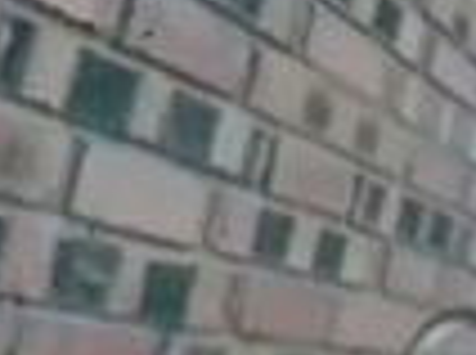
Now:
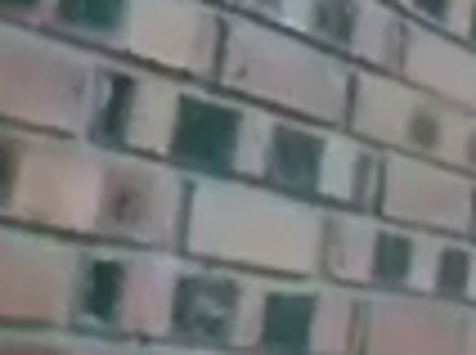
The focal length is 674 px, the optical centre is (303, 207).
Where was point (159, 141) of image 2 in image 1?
[54, 95]
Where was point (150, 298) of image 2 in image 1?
[29, 259]
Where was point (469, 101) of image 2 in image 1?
[363, 87]
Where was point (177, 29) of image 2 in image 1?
out of view
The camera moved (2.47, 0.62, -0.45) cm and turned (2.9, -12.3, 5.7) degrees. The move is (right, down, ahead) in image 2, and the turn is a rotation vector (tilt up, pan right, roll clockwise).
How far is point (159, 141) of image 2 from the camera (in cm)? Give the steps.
Match in image 1: (54, 95)
Lens distortion: too large to triangulate
Depth by eye ≈ 44.3 cm
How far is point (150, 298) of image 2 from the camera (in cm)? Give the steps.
Match in image 1: (29, 259)
Lens distortion: too large to triangulate
Depth by eye ≈ 44.1 cm
